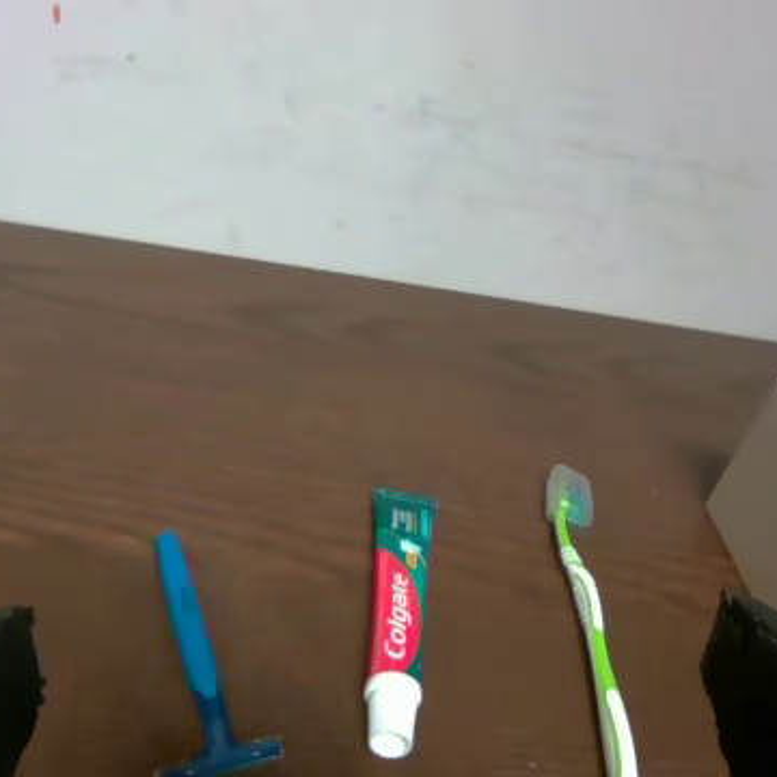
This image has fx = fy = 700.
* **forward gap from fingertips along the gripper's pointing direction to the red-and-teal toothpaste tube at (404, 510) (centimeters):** 22.0
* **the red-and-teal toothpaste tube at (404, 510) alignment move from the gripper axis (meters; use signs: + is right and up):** [0.023, -0.137]
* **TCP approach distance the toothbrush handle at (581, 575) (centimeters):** 19.3
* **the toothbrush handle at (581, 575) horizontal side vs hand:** right
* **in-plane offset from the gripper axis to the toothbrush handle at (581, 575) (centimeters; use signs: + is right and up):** [10.7, -15.6]
